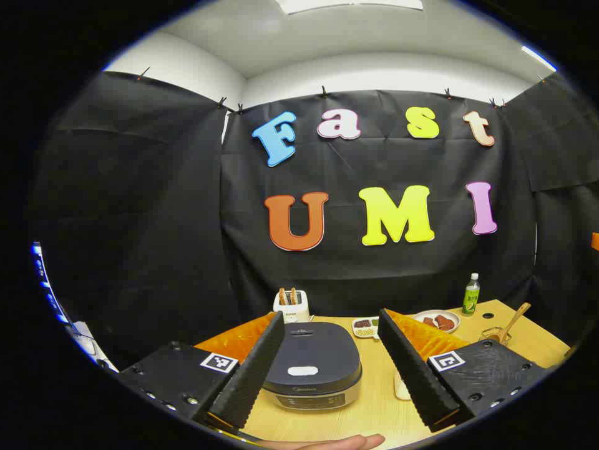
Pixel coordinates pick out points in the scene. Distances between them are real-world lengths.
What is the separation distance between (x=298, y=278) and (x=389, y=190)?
60.4cm

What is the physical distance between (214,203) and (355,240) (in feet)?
2.347

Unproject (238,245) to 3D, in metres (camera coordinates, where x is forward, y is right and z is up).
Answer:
(0.954, -0.309, -0.112)

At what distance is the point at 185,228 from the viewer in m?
0.798

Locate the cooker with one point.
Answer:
(312, 369)

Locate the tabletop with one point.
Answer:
[375,406]

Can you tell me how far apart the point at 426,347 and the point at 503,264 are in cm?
102.4

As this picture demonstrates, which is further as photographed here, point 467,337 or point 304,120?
point 304,120

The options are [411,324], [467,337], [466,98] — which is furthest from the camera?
[466,98]

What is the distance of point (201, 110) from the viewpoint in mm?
859

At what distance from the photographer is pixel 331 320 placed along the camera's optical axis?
77.0 centimetres

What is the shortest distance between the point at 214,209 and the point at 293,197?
408mm

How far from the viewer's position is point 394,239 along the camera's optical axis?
30.60 inches

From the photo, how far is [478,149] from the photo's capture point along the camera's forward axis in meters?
0.636

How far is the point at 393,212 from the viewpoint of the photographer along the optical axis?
0.782 meters

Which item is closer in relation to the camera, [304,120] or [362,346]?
[362,346]

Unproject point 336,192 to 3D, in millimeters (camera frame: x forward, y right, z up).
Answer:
(858, 161, 162)

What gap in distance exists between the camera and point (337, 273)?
83.1 centimetres

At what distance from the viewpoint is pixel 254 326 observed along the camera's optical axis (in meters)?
0.120
